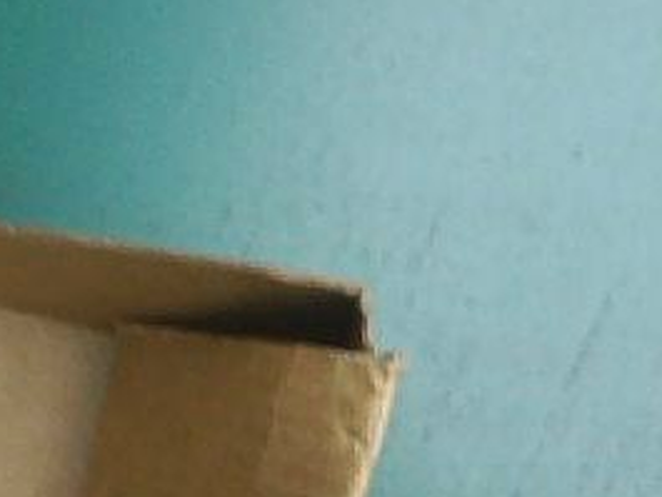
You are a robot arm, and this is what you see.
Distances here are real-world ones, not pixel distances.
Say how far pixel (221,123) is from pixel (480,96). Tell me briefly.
My estimate is 2.5in.
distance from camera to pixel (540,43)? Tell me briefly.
I'd say 12.3in.
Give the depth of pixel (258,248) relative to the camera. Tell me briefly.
The camera is 11.8in from pixel (258,248).
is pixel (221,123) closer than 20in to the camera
Yes.
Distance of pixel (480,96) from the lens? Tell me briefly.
12.2in or so.
